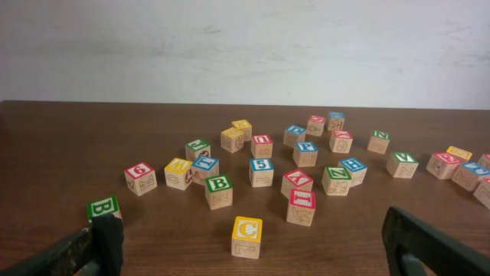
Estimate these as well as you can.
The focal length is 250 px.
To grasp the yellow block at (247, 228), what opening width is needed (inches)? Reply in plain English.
Measured across, the yellow block at (247, 228) comes to 1.2 in.
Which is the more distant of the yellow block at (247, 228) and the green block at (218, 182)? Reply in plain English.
Of the yellow block at (247, 228) and the green block at (218, 182), the one with the larger depth is the green block.
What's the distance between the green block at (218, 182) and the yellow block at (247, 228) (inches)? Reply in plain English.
The yellow block at (247, 228) lies at a distance from the green block at (218, 182) of about 3.2 in.
